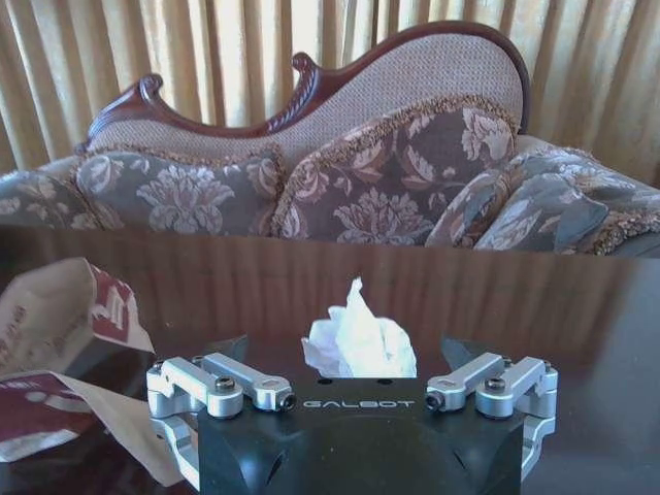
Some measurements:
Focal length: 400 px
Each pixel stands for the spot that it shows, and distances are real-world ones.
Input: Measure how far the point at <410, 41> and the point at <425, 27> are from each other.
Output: About 0.07 meters.
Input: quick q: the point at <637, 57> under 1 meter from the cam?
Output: No.
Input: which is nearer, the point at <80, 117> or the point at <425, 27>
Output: The point at <425, 27>.
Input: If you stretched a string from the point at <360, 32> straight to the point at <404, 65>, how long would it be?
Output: About 0.59 meters.
